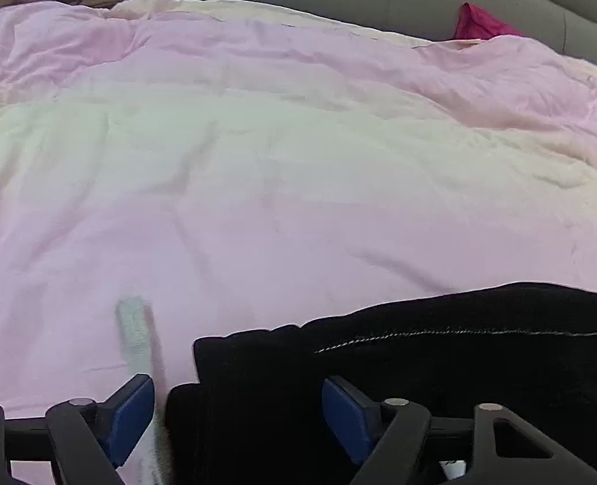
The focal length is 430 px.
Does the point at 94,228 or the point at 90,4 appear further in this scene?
the point at 90,4

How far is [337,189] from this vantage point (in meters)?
0.378

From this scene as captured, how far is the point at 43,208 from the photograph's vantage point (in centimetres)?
27.8

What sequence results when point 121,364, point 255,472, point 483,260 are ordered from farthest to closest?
point 483,260, point 121,364, point 255,472

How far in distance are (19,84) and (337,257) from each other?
16.59 inches

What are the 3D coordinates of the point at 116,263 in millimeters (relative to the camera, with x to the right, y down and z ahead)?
(-119, 13, 260)

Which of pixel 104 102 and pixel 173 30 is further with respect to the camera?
pixel 173 30

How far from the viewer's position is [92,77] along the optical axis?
0.440 meters

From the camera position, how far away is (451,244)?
0.367 m

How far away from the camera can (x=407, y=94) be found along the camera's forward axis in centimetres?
56.6

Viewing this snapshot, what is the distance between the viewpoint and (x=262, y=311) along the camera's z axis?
0.264m

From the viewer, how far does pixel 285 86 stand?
0.505m

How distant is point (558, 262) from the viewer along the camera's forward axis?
0.405 metres

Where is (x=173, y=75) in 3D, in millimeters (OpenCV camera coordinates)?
(-144, -205, 470)

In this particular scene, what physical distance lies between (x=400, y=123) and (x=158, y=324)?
0.399 metres

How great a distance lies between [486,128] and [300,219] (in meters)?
0.402

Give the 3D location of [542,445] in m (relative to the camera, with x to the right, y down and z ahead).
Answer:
(0.054, 0.041, 0.073)

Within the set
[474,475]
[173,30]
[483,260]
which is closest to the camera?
[474,475]

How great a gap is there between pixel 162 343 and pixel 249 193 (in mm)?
156

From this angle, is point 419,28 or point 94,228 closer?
point 94,228

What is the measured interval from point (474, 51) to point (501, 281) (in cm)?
64.1

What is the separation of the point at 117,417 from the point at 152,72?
0.471 metres

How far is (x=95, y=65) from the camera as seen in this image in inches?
18.27
